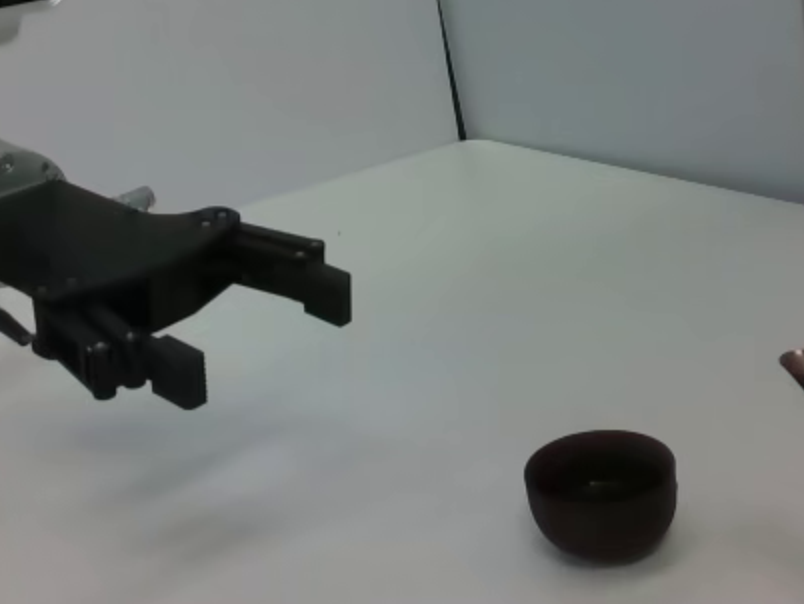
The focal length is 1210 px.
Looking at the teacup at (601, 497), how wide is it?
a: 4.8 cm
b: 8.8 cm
a
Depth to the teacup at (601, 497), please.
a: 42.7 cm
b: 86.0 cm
a
